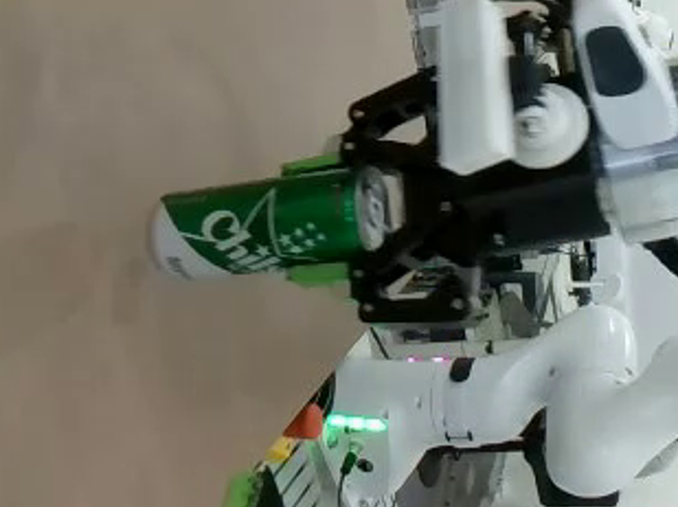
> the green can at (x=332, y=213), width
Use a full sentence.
The physical width of the green can at (x=332, y=213) comes out to 49 millimetres.
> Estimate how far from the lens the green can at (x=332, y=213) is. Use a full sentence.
Looking through the camera, the green can at (x=332, y=213) is about 394 millimetres away.
